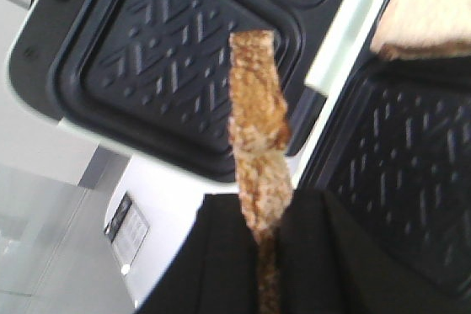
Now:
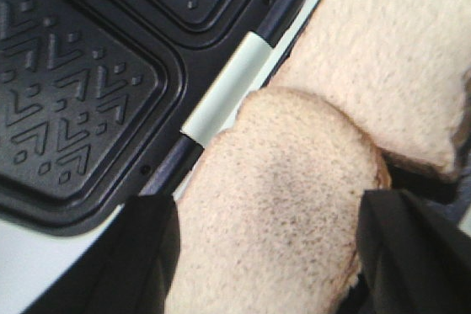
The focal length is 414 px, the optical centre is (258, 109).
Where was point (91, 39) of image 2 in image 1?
[226, 13]
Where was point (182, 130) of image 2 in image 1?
[305, 83]
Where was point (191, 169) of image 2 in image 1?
[318, 118]
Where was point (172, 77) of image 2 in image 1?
[291, 35]
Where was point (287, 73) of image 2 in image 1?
[395, 9]
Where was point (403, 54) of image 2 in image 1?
out of view
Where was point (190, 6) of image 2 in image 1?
out of view
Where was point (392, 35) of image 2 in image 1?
out of view
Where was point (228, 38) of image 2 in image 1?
out of view
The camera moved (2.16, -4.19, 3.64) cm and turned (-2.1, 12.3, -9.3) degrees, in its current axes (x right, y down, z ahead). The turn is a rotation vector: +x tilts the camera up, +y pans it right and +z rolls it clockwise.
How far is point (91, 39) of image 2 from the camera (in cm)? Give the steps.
Same point in image 1: (226, 13)
Lens distortion: small
With the camera's turn undone = (226, 13) rotated by (2.1, -12.3, 9.3) degrees = (152, -19)
Disparity in x = 152 - 91 = 61 px
Pixels from centre = 152 - 258 = -106 px
Depth = (focal length × move right - pixels from centre × move ahead) / disparity = (414 × 2.16 - (-106) × 3.64) / 61 = (894.24 - (-385.84)) / 61 = 1280.08 / 61 = 21.0 cm
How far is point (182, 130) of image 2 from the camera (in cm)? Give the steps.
Same point in image 1: (305, 83)
Lens distortion: small
With the camera's turn undone = (305, 83) rotated by (2.1, -12.3, 9.3) degrees = (221, 69)
Disparity in y = 69 - 130 = -61 px
Pixels from centre = 69 - 109 = -40 px
Depth = (focal length × move down - pixels from centre × move ahead) / disparity = (414 × (-4.19) - (-40) × 3.64) / (-61) = (-1734.66 - (-145.6)) / (-61) = -1589.06 / (-61) = 26.1 cm
